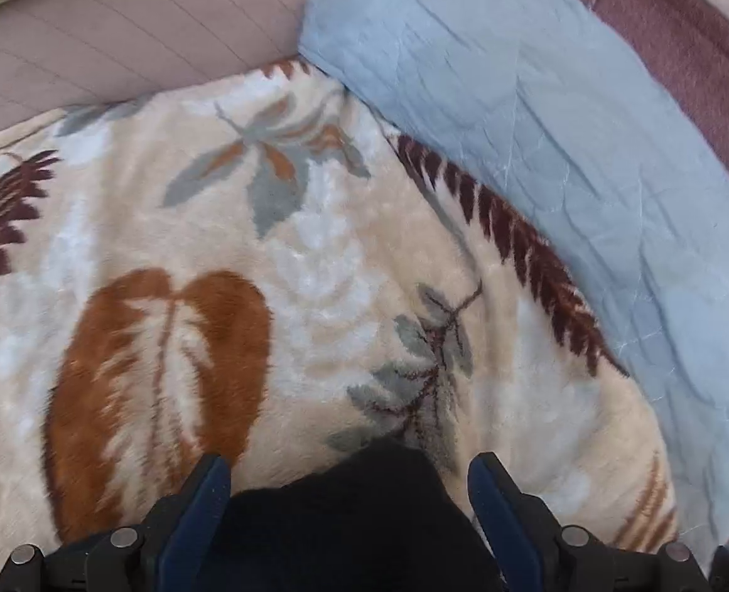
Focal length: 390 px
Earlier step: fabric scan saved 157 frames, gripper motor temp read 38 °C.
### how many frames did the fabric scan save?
The fabric scan saved 157 frames.

### I'd like to know the distance between the blanket seen at (164, 284) and the light blue quilt seen at (572, 139). Measure in centimetres.
Approximately 25.2 cm

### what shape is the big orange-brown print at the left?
It's a broad, rounded leaf shape with a notch at the top.

### How far does the camera sit from the surface at (56, 275), in centimetres?
Approximately 15.2 cm

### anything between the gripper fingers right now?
Something black and soft-looking; can't tell if it's gripped

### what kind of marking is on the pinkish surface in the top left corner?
thin, roughly parallel lines

